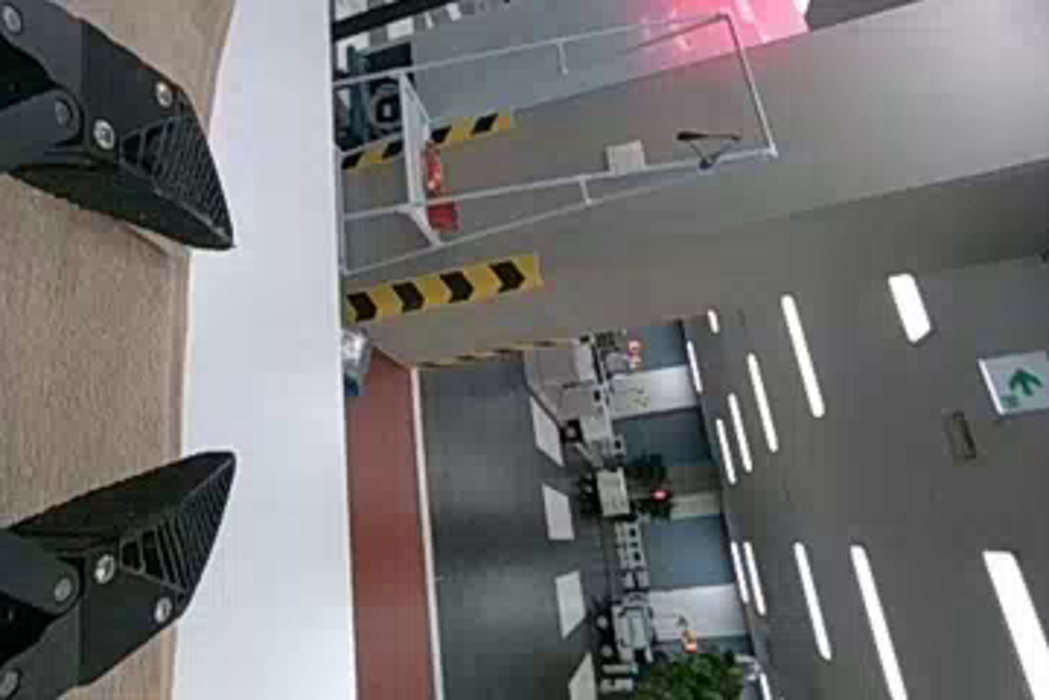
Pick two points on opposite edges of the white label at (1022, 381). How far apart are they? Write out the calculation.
True size ≈ 20.9 cm
Edges: (1019, 357), (1027, 409)
Size in the image = sqrt((1027 - 1019)^2 + (409 - 357)^2) = 53 px
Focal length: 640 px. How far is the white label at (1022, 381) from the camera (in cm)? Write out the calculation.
Depth = focal length * true size / size in the image = 640 * 20.9 / 53 = 252.4 cm
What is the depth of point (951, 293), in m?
3.23
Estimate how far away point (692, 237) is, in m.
2.10
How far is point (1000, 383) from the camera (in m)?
2.53
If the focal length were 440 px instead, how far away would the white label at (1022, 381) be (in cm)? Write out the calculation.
Depth = focal length * true size / size in the image = 440 * 20.9 / 53 = 173.5 cm
